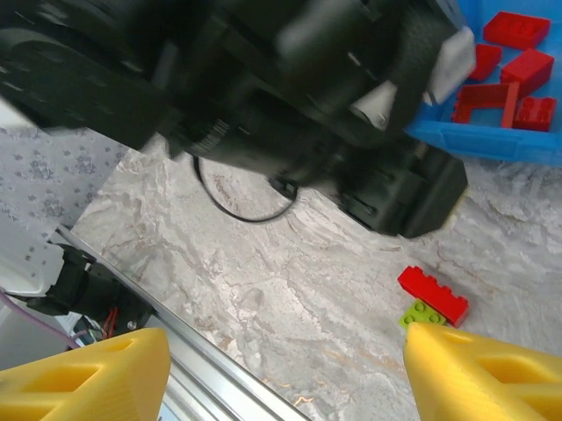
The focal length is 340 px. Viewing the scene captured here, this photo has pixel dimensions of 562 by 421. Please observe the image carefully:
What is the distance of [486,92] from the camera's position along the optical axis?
15.60 inches

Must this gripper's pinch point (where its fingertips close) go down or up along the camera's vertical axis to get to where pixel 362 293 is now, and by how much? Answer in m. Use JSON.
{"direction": "down", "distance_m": 0.056}

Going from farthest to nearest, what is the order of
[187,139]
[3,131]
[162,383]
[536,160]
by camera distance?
[3,131], [536,160], [187,139], [162,383]

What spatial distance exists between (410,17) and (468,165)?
1.104 ft

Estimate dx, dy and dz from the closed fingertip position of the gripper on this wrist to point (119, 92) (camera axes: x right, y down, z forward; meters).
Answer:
(-0.056, -0.075, 0.021)

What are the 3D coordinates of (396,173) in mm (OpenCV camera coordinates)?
(66, -22, 199)

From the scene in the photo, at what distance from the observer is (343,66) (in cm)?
11.7

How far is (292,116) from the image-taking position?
15.9 cm

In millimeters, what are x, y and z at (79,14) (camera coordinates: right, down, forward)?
(-60, -58, 100)

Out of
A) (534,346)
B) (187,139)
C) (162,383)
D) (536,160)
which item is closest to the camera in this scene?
(162,383)

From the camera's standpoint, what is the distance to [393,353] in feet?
1.100

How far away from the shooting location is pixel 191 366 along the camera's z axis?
0.435m

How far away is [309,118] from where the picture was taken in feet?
0.542

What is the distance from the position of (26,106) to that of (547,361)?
0.178 meters

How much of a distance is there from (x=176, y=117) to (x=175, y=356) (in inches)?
16.12

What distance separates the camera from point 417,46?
10.9 cm

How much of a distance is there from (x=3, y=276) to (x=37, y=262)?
3.4 centimetres

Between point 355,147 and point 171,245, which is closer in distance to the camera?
point 355,147

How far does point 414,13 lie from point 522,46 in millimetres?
430

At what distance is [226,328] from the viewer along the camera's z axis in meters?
0.436

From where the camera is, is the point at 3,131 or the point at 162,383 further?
the point at 3,131

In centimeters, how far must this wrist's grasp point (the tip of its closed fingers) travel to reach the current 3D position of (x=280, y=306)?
33.2

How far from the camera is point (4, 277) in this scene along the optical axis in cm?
38.7

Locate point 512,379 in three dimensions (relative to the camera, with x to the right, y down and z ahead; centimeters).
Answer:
(4.8, 3.5, 7.1)

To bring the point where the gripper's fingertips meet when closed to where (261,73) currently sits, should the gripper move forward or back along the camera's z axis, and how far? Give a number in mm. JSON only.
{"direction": "forward", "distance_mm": 31}

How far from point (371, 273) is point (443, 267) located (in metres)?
0.074

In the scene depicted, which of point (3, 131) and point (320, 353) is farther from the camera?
point (3, 131)
